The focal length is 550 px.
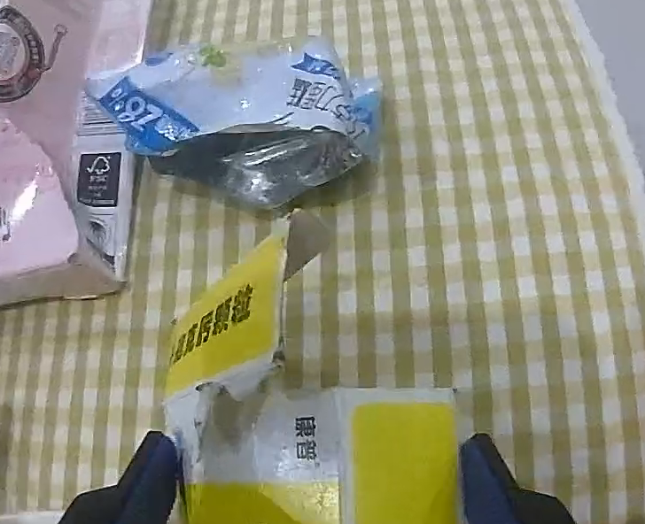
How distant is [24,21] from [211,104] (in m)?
0.09

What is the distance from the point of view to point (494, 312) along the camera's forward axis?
14.1 cm

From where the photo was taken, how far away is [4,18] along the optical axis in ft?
0.52

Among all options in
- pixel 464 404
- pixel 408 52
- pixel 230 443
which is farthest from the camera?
pixel 408 52

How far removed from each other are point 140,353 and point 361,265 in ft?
0.23

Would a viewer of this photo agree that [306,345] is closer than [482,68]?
Yes

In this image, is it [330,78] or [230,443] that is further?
[330,78]

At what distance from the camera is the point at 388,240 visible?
0.510 ft

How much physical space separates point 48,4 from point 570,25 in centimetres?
19.7

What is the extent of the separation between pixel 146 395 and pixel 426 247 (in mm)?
92

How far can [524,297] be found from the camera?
0.462ft

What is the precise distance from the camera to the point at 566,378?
13.0cm

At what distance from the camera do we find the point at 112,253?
0.16 meters

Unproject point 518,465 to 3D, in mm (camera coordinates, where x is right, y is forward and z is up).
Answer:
(50, 124, -50)

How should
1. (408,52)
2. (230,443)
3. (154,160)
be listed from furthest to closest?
(408,52) → (154,160) → (230,443)

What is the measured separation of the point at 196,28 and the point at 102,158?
0.08 meters

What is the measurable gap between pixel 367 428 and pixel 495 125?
0.354 feet

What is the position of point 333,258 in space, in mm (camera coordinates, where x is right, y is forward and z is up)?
(3, 156, 1)

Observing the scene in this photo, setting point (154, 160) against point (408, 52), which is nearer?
point (154, 160)

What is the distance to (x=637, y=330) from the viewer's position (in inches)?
5.13

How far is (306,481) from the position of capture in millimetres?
100

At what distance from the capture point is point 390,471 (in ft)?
0.34

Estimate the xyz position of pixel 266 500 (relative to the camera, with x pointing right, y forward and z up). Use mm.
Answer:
(-11, 98, -46)
